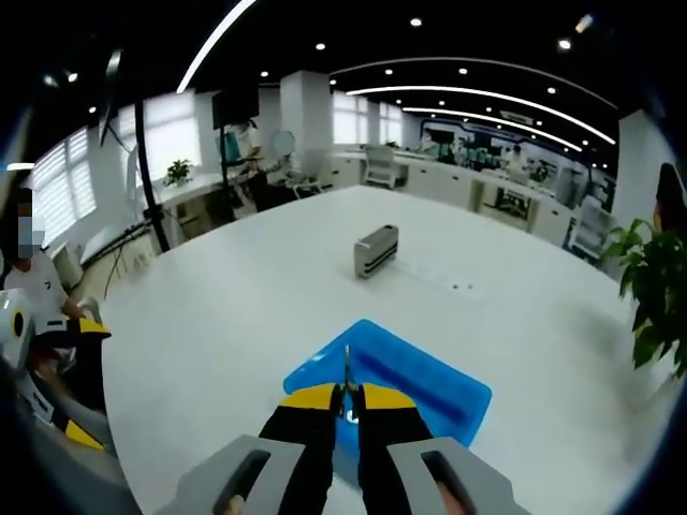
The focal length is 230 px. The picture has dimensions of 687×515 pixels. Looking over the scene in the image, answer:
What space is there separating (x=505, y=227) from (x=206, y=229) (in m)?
2.758

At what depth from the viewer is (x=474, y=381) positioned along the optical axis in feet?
0.589

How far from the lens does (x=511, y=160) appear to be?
343.1 centimetres

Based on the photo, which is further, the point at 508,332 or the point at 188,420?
the point at 508,332

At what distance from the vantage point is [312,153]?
2186mm

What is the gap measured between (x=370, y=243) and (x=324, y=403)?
331 mm

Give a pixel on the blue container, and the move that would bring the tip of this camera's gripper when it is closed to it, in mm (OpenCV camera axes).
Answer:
(435, 383), offset (92, 54, 86)

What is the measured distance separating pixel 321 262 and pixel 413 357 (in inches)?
11.61

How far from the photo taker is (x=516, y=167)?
3410 millimetres

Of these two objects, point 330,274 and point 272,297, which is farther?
point 330,274

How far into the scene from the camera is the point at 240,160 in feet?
4.721

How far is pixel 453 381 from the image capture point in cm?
19.5

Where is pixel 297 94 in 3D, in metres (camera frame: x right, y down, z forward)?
(-0.821, -3.089, 2.920)

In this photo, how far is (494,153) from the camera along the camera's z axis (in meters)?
3.691

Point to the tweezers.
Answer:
(349, 381)

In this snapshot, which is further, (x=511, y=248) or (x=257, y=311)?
(x=511, y=248)

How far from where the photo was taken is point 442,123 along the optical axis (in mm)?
4869

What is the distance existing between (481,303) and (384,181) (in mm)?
2706

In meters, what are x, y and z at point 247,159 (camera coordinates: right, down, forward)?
(-0.761, -0.899, 1.477)
